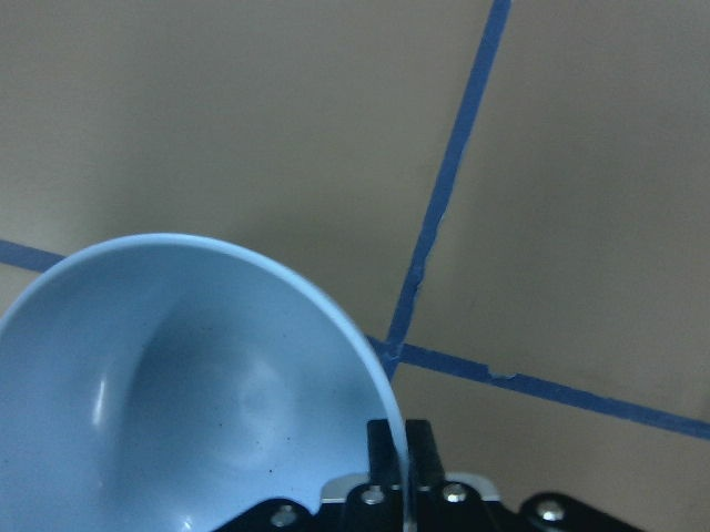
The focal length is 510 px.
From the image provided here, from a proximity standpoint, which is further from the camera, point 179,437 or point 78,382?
point 179,437

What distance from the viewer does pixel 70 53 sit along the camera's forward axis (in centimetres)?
22.6

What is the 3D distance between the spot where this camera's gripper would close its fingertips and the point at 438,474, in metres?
0.038

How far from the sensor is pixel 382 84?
251mm

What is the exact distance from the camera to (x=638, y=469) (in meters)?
0.295

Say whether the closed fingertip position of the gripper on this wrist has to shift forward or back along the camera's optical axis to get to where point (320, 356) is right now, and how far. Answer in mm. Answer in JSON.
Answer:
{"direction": "forward", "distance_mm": 39}

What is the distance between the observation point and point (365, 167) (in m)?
0.253

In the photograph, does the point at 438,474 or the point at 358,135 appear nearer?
the point at 438,474

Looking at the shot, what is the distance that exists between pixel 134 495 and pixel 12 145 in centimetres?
15.8

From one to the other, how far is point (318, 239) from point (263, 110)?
66mm

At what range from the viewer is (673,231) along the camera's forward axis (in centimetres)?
28.7

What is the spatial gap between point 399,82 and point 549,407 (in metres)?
0.189

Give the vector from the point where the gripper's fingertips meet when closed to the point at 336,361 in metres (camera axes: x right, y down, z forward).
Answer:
(-0.020, -0.022, 0.035)

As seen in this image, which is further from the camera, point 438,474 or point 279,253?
point 279,253

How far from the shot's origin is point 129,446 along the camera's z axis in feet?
0.661

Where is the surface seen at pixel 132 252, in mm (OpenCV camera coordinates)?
(-72, -5, 164)

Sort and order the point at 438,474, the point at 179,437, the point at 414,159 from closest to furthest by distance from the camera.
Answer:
the point at 438,474
the point at 179,437
the point at 414,159

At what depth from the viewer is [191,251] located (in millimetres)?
170

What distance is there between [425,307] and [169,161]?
14.2cm

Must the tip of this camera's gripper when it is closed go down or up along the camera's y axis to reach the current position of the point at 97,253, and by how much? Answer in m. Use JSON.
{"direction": "up", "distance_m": 0.062}

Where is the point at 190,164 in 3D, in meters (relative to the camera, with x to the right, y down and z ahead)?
(-0.078, -0.048, 0.238)

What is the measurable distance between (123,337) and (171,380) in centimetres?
2.8

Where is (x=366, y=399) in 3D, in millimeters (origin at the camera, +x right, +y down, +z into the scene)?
(3, 48, 186)

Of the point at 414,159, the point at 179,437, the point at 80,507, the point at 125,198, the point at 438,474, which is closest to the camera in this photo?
the point at 438,474

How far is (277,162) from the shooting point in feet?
0.805

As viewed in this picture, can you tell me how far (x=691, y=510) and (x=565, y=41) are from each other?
11.04 inches

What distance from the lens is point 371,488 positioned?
11.4cm
